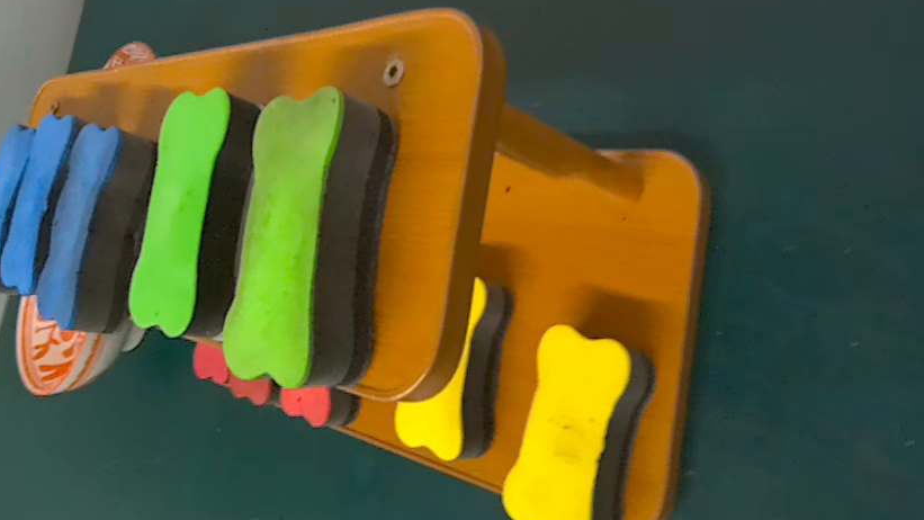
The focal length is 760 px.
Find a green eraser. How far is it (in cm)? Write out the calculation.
Location: (299, 126)
Endpoints: (263, 375), (299, 100)
Apparent span = sqrt((299 - 263)^2 + (375 - 100)^2) = 277 px
True span: about 6.9 cm
Distance from the camera = focal length * true span / apparent span = 760 * 6.9 / 277 = 18.9 cm
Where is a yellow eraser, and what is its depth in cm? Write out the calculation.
Location: (563, 492)
Endpoints: (524, 428), (626, 453)
Apparent span = sqrt((626 - 524)^2 + (453 - 428)^2) = 105 px
True span: about 3.6 cm
Distance from the camera = focal length * true span / apparent span = 760 * 3.6 / 105 = 26.1 cm
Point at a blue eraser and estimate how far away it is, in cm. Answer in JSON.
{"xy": [52, 136], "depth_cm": 31.7}
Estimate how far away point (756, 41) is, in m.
0.291
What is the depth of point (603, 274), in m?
0.304
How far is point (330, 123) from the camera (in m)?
0.196
